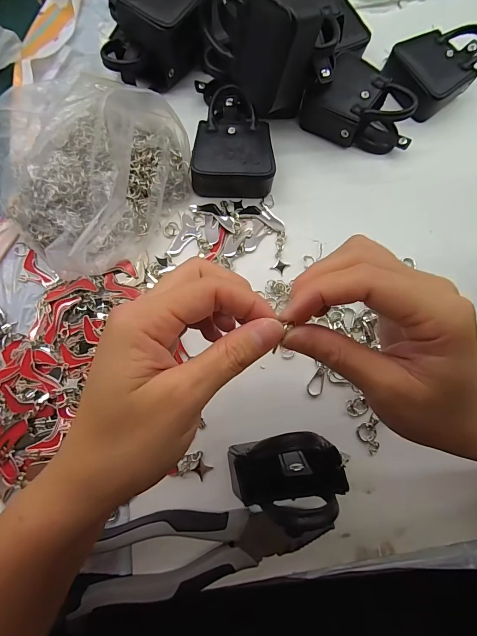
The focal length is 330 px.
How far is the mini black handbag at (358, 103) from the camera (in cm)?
33.4
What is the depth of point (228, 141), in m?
0.304
